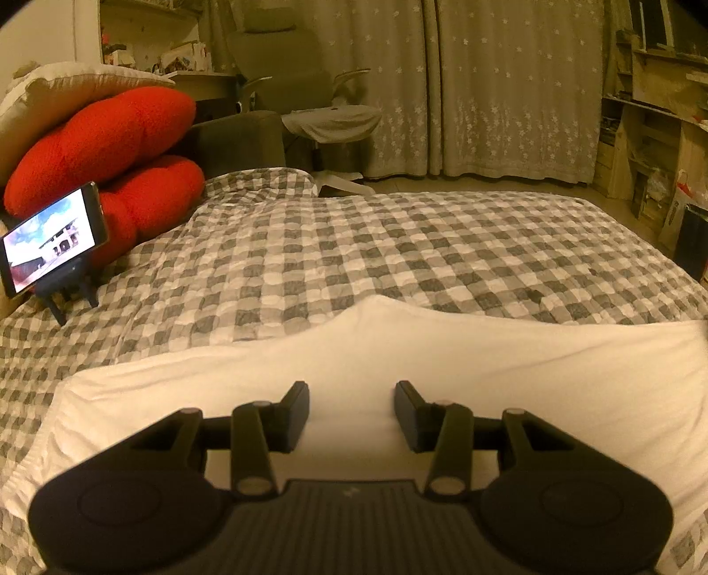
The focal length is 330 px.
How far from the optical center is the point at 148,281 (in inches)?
11.80

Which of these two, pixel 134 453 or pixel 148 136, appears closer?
pixel 134 453

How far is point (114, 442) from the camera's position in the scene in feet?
0.45

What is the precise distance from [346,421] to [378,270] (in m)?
0.15

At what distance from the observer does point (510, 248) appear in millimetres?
284

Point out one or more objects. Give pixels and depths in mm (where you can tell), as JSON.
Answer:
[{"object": "white cloth", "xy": [443, 367], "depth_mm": 174}, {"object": "pale pillow", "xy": [58, 95]}, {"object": "bed", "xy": [376, 248], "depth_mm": 297}, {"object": "phone", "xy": [51, 239]}, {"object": "chair", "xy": [310, 102], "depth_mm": 1396}]

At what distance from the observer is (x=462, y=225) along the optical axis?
328 millimetres

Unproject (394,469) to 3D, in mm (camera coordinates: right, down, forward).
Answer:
(19, 66, 126)

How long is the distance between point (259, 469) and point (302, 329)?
0.15 metres

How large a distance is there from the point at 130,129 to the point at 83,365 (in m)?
0.32

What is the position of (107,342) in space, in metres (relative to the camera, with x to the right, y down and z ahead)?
(-0.219, 0.027, 0.240)

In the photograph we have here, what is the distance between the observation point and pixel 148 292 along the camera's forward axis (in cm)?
27.7

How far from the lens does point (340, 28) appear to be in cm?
127.0

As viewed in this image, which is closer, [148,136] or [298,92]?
[148,136]

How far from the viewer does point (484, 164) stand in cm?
168.3

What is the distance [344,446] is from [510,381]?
0.10m

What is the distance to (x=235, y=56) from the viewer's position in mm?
1120

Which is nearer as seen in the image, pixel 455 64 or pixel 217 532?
pixel 217 532
